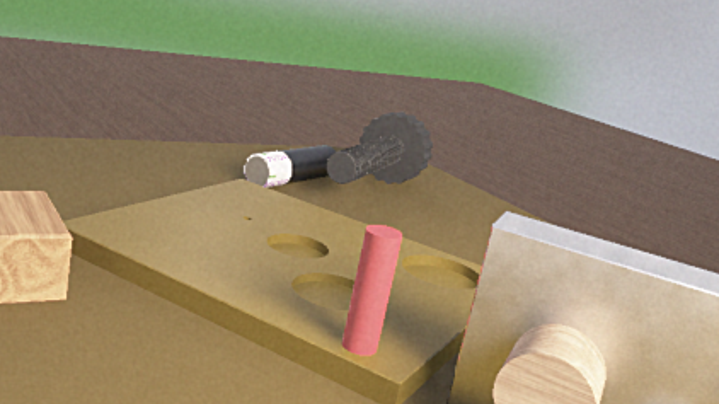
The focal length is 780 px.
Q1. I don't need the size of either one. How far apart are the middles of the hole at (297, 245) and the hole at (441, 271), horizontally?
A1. 67mm

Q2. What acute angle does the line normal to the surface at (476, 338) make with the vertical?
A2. 90°

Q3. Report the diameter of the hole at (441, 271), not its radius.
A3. 38mm

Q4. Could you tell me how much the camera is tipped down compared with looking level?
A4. 17°

